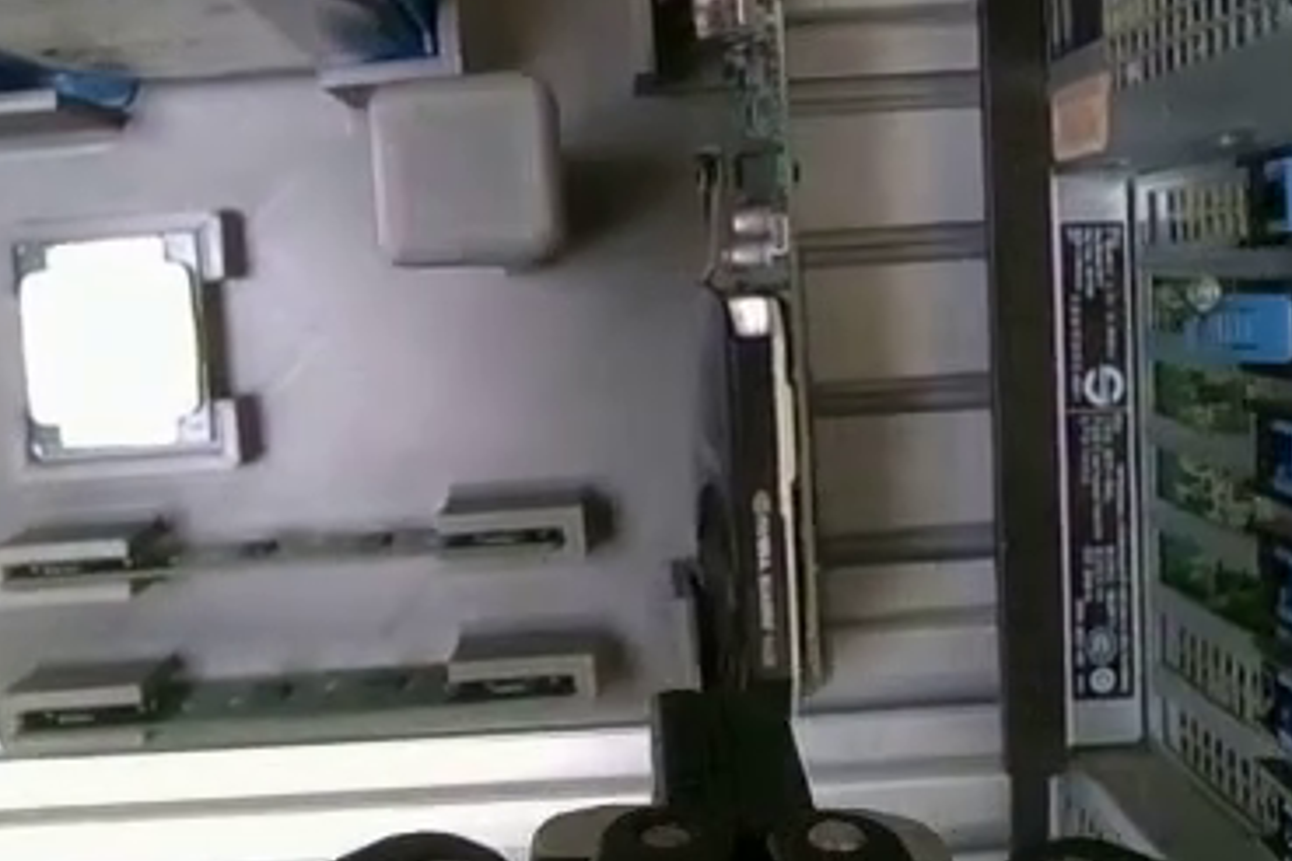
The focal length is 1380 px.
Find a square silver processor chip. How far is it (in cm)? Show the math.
Position in the image: (106, 302)
Opposite edges: (114, 235), (130, 451)
Apparent size = sqrt((130 - 114)^2 + (451 - 235)^2) = 217 px
Actual size: about 5.4 cm
Depth = focal length * actual size / apparent size = 1380 * 5.4 / 217 = 34.3 cm
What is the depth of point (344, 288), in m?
0.351
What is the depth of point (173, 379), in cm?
33.9
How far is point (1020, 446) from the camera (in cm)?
34.2
